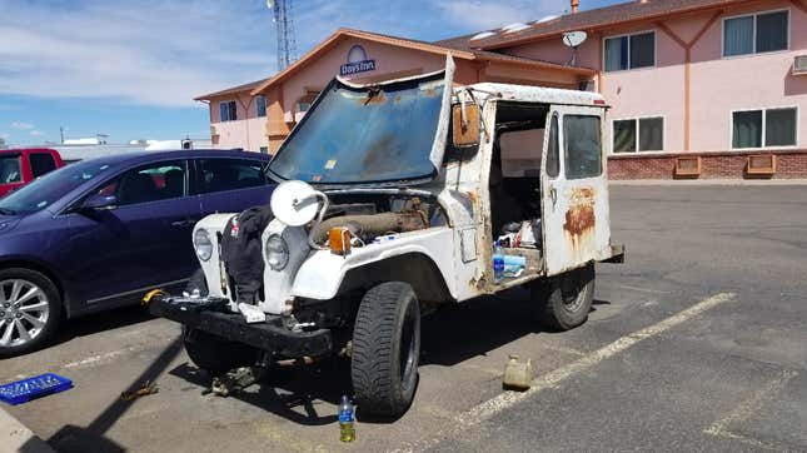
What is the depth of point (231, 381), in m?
4.605
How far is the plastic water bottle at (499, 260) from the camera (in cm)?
523.0
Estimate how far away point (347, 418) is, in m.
3.805
